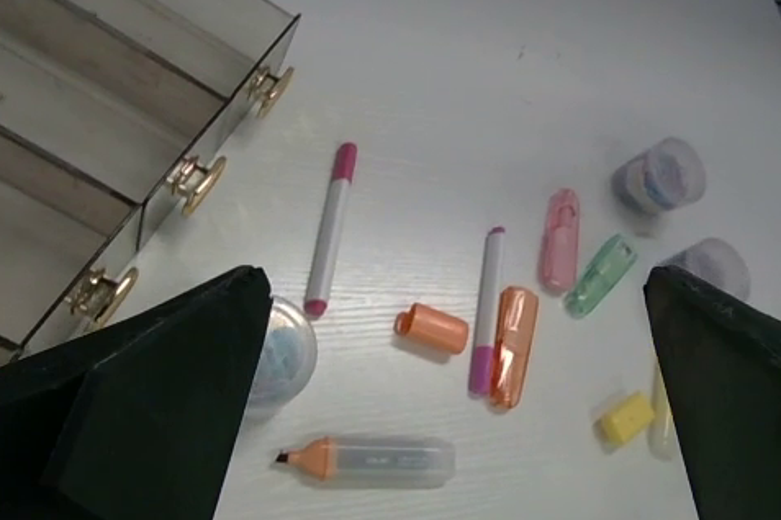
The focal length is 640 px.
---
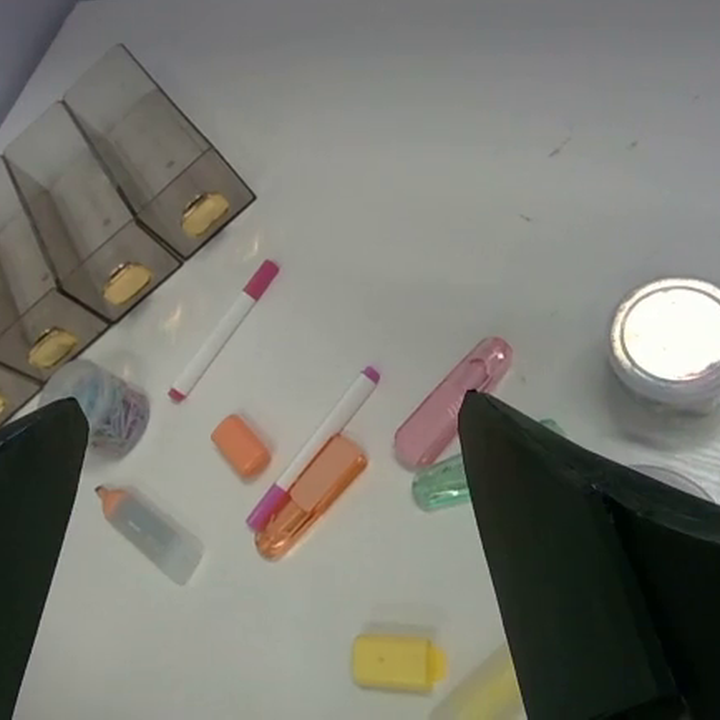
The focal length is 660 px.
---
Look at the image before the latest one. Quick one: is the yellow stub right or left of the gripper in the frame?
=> Right.
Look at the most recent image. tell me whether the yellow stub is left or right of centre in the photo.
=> Left.
